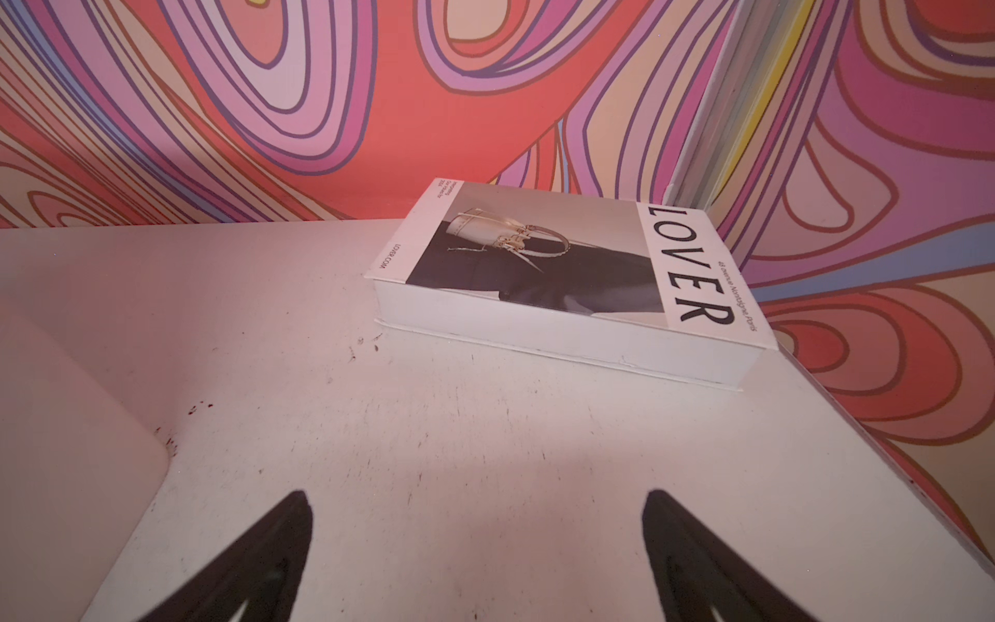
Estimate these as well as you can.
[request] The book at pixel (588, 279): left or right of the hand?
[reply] right
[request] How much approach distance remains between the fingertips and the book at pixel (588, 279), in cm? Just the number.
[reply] 17
